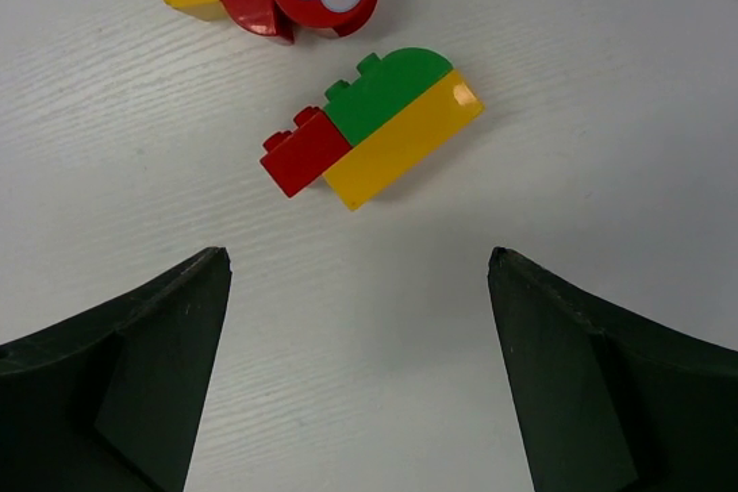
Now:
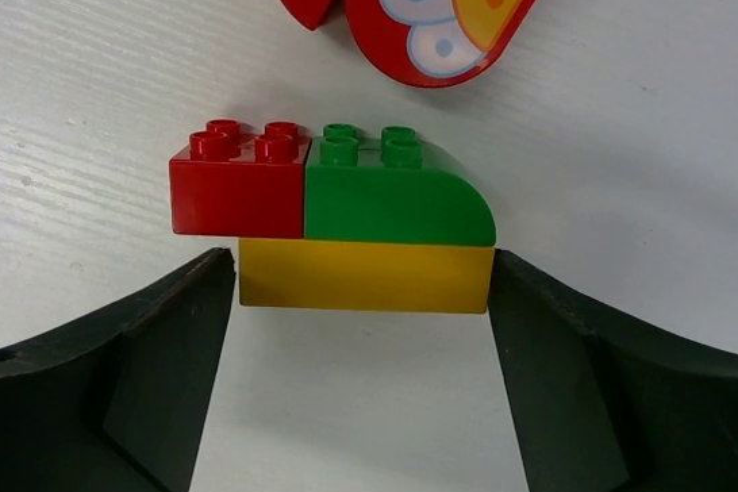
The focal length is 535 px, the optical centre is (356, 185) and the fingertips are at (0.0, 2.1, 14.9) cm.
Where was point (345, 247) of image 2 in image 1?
[375, 136]
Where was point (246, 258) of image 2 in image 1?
[332, 186]
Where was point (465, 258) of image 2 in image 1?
[443, 87]
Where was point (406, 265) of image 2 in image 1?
[414, 121]
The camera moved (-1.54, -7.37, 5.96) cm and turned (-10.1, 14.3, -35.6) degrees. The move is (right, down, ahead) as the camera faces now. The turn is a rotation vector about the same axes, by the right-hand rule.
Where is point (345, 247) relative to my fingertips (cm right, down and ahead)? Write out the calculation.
Same point in image 1: (375, 136)
Lens distortion: small
With the camera's turn undone = (375, 136) rotated by (10.1, -14.3, 35.6) degrees = (303, 23)
Shift in y = 23 − 247 = -224 px
Pixels from centre = 23 − 185 = -162 px
Depth = (focal length × move down − pixels from centre × move ahead) ÷ shift = (535 × (-7.37) − (-162) × 5.96) ÷ (-224) = (-3942.95 − (-965.52)) ÷ (-224) = -2977.43 ÷ (-224) = 13.3 cm
Right of the camera = (x − centre x) × depth ÷ focal length = (345 − 356) × 13.3 ÷ 535 = -0.3 cm
Down from the camera = (y − centre y) × depth ÷ focal length = (247 − 185) × 13.3 ÷ 535 = 1.5 cm
Offset = (right, down, depth) − fingertips = (-0.3, 1.5, 13.3) − (0.0, 2.1, 14.9) = (-0.3, -0.6, -1.6) cm
Would the fingertips close on that exact spot? maybe
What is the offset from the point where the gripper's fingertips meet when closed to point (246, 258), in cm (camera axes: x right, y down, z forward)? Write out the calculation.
Same point in image 1: (332, 186)
Lens distortion: small
With the camera's turn undone = (332, 186) rotated by (10.1, -14.3, 35.6) degrees = (235, 37)
Shift in y = 37 − 258 = -221 px
Pixels from centre = 37 − 185 = -148 px
Depth = (focal length × move down − pixels from centre × move ahead) ÷ shift = (535 × (-7.37) − (-148) × 5.96) ÷ (-221) = (-3942.95 − (-882.08)) ÷ (-221) = -3060.87 ÷ (-221) = 13.9 cm
Right of the camera = (x − centre x) × depth ÷ focal length = (246 − 356) × 13.9 ÷ 535 = -2.9 cm
Down from the camera = (y − centre y) × depth ÷ focal length = (258 − 185) × 13.9 ÷ 535 = 1.9 cm
Offset = (right, down, depth) − fingertips = (-2.9, 1.9, 13.9) − (0.0, 2.1, 14.9) = (-2.9, -0.2, -1.0) cm
Would the fingertips close on that exact spot? maybe
